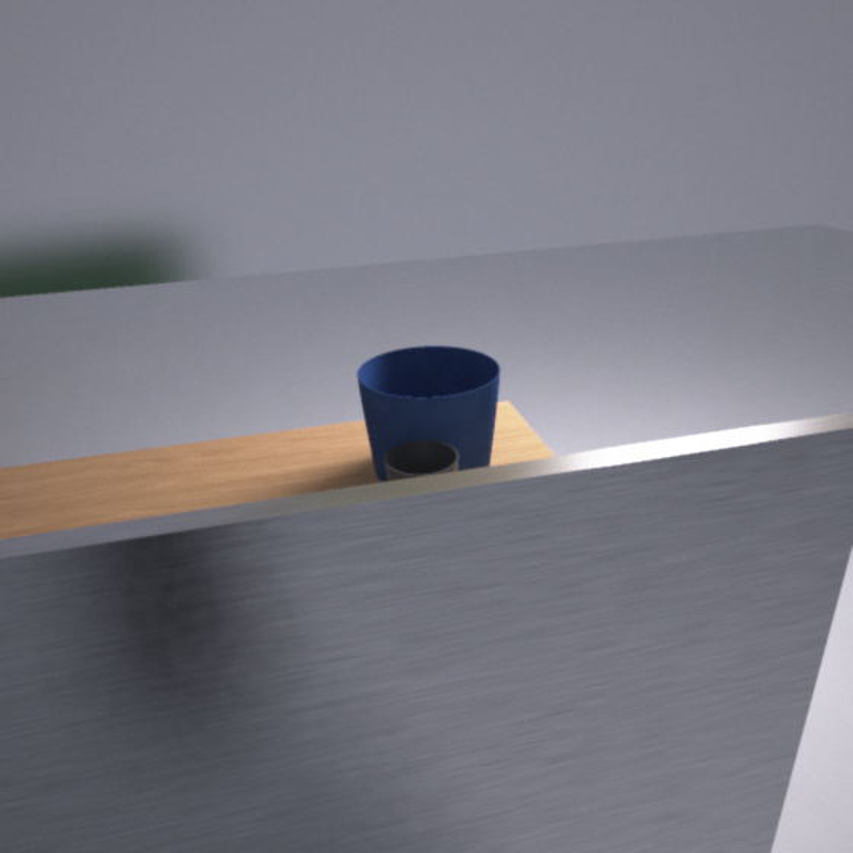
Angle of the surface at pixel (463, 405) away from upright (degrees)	4 degrees
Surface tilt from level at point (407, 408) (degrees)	86 degrees
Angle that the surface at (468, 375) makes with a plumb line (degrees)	5 degrees
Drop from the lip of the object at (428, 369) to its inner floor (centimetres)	14.1 cm
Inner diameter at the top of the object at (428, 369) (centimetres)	18.9 cm
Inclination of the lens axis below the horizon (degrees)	26 degrees
